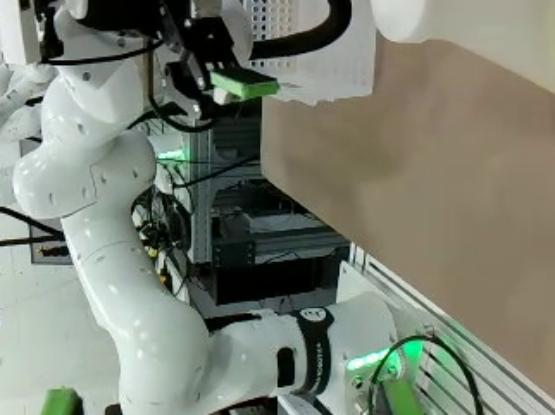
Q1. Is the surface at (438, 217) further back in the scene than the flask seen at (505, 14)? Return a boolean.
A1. true

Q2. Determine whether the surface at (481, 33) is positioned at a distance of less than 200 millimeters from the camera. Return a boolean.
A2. false

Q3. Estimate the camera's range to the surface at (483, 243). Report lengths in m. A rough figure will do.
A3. 0.53 meters

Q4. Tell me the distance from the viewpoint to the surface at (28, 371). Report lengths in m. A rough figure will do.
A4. 3.62 meters

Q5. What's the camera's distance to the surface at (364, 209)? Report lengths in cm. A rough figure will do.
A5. 70 centimeters

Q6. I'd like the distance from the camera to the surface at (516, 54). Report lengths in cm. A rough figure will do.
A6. 34 centimeters

